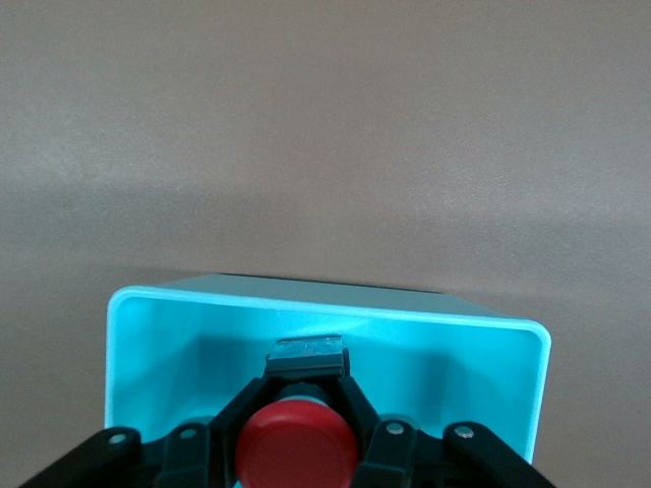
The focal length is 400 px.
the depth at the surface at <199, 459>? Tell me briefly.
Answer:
3.8 inches or so.
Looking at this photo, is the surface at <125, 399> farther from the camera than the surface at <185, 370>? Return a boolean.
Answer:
False
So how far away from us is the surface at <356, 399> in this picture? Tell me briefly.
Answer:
5.3 inches.
